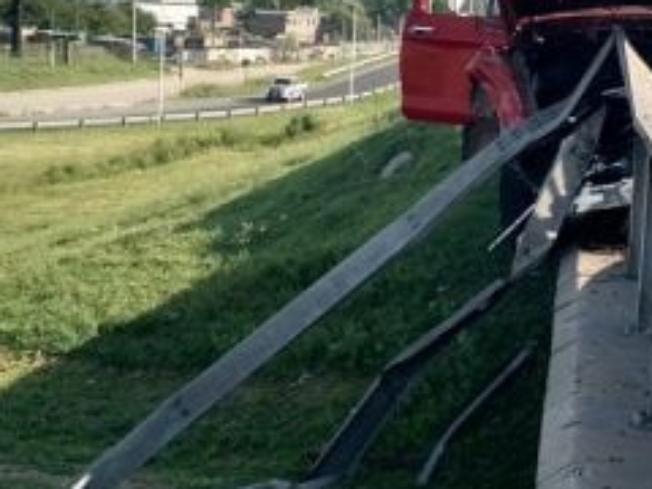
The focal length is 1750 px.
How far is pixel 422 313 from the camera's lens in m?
13.9

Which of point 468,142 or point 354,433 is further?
point 468,142

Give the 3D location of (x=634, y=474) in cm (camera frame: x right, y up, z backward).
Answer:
(97, -72, -547)

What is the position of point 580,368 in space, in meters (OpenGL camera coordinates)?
(1.00, -0.49, -6.88)

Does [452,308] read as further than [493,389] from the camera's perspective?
Yes

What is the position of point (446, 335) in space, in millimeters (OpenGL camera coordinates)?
(604, -454, -8755)

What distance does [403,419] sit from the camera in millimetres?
11296

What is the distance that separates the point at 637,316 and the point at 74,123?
182ft

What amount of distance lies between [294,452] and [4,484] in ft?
6.26

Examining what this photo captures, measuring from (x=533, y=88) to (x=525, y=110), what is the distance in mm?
367

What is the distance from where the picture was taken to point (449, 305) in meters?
13.9

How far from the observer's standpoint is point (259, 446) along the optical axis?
12.4 metres

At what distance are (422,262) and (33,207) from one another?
18.9 meters

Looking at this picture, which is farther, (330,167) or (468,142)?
(330,167)

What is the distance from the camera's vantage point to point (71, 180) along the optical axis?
132 ft

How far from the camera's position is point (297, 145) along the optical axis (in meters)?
43.1

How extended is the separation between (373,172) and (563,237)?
15.1 metres

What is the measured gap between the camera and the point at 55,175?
40844mm

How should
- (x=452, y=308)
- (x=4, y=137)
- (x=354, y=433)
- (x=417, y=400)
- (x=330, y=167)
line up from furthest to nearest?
(x=4, y=137)
(x=330, y=167)
(x=452, y=308)
(x=417, y=400)
(x=354, y=433)

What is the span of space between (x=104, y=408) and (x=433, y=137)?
1277cm

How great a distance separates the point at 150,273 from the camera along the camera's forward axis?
60.2ft

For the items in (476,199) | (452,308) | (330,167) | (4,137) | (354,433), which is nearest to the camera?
(354,433)

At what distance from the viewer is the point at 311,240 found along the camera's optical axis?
19.4 meters
